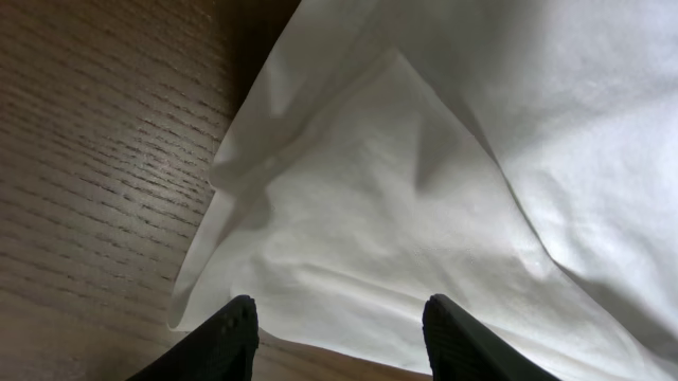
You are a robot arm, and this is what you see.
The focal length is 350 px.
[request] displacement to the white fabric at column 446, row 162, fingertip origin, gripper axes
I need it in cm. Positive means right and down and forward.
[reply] [4.2, -2.3, 5.6]
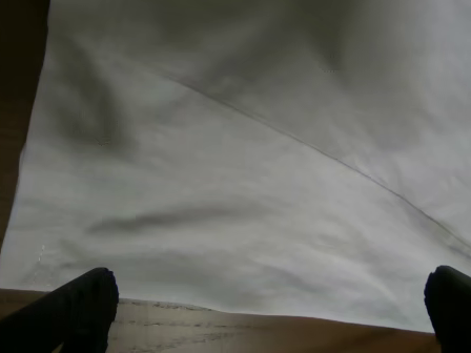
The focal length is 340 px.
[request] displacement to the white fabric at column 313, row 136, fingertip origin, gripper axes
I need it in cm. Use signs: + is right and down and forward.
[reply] [2.0, -1.5, 7.7]
